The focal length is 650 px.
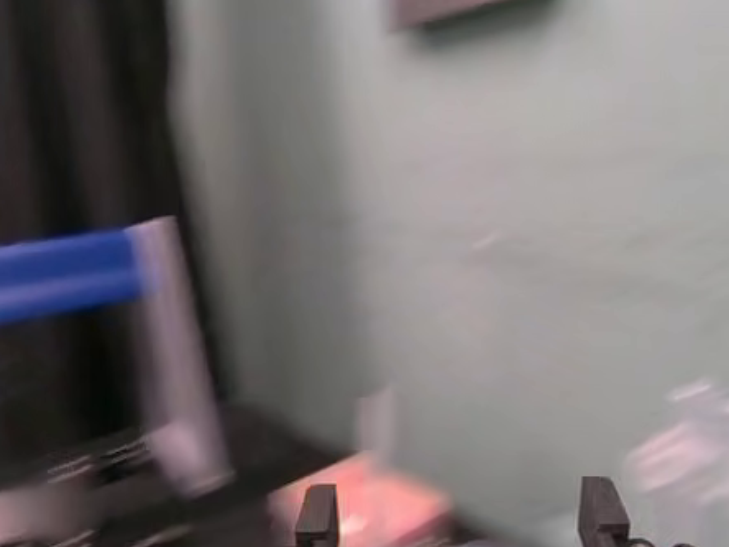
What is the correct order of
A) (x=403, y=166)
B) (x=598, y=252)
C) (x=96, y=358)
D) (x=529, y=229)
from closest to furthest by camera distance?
(x=598, y=252), (x=529, y=229), (x=403, y=166), (x=96, y=358)

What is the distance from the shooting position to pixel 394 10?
0.867m

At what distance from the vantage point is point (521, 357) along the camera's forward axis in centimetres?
85.7

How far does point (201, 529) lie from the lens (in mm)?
612

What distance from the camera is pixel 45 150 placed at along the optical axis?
43.23 inches

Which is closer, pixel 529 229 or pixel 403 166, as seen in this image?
pixel 529 229

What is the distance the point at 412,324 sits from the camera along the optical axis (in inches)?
40.63

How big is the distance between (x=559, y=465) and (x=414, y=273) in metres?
0.353

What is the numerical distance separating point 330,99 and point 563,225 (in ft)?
1.632

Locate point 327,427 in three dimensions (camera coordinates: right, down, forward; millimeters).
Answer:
(-74, 316, 1336)

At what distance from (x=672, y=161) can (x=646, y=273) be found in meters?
0.124

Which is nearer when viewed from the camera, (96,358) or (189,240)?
(189,240)

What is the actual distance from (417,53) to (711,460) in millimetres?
733

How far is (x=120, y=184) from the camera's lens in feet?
3.203

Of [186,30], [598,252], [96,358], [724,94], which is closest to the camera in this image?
[724,94]

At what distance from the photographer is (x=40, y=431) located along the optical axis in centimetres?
116.1

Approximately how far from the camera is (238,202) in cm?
143.2

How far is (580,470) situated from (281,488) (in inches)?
15.45

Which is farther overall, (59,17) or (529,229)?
(59,17)

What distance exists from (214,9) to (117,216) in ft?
1.897

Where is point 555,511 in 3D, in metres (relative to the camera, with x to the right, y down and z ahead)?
(0.262, 0.326, 0.862)

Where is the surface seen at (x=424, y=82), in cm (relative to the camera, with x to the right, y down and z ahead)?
(8.4, -26.6, 89.8)

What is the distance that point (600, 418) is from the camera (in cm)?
76.9
